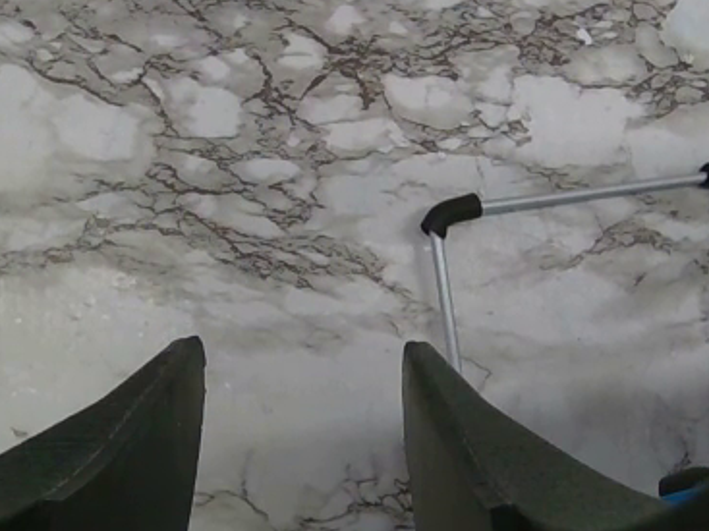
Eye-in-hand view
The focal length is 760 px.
How distant is point (497, 331) from point (383, 161)? I need it in centimeters. Don't use digits.
Answer: Nine centimetres
How far back from the lens is point (497, 331)? I need it in centimeters. Don't use digits.
Answer: Thirty-two centimetres
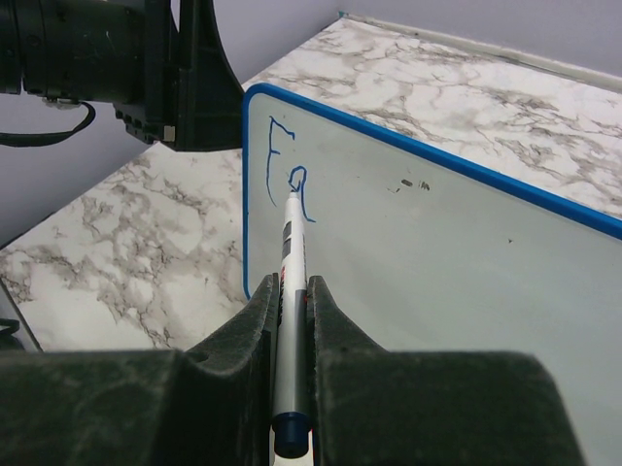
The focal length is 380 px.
How distant is point (348, 121) from point (134, 106)? I need it in centimeters. Don't use digits.
Answer: Thirteen centimetres
How far back from the lens is point (584, 231)? I need it in centimeters. Don't use digits.
Answer: Sixteen centimetres
